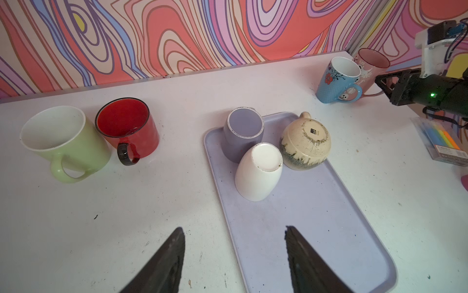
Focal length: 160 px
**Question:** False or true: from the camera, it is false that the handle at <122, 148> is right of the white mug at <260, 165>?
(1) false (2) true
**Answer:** 2

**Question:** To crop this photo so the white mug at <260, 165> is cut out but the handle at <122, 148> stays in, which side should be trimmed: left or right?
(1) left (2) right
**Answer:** 2

